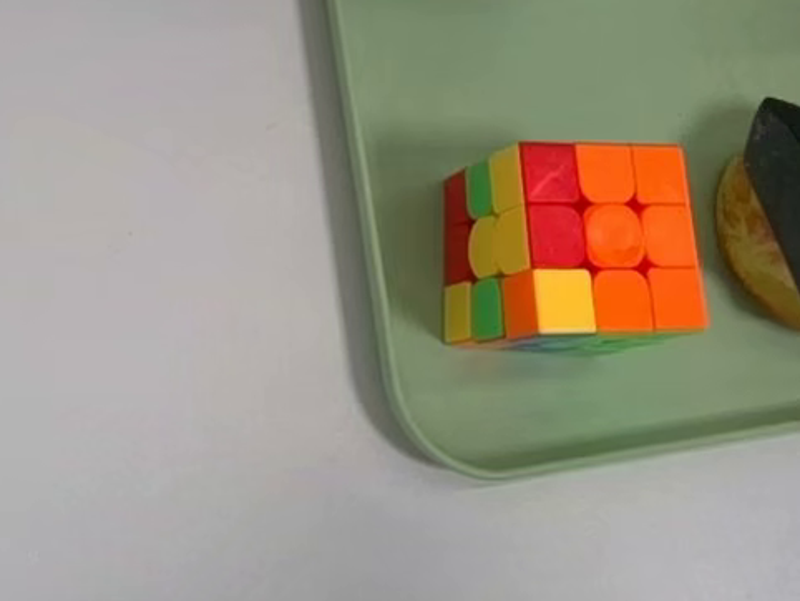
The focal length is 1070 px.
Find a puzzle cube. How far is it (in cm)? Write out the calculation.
Position in the image: (571, 254)
Opposite edges: (445, 246), (696, 246)
Size in the image = 696 - 445 = 251 px
Physical size ≈ 7.4 cm
Depth = focal length · physical size / size in the image = 1070 · 7.4 / 251 = 31.5 cm
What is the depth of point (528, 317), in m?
0.293
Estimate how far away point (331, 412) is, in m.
0.328
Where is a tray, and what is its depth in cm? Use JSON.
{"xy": [711, 5], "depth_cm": 40.5}
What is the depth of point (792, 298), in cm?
35.6
